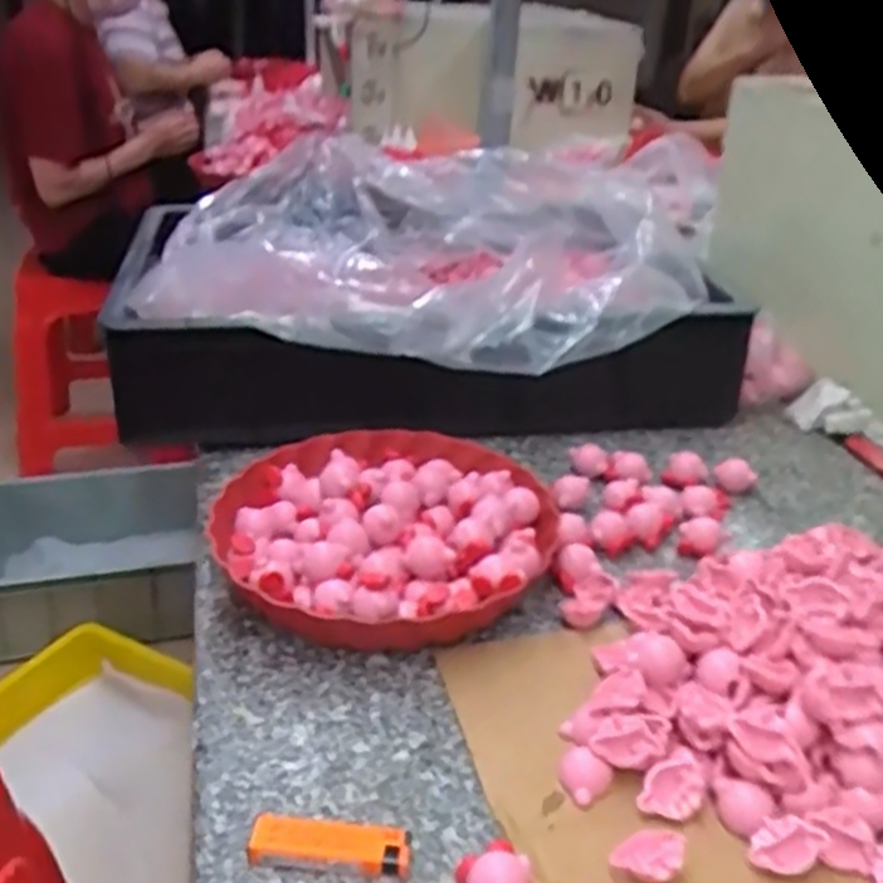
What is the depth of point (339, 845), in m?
0.465
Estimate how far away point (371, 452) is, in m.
0.657
